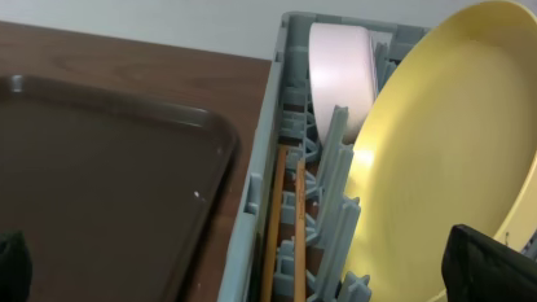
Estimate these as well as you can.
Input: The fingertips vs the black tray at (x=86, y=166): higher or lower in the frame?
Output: lower
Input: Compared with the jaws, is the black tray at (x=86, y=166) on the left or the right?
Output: left
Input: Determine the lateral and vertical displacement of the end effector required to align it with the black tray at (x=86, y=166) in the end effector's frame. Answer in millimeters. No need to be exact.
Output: 129 left / 129 down
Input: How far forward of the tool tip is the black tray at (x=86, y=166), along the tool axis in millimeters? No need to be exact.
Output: 249
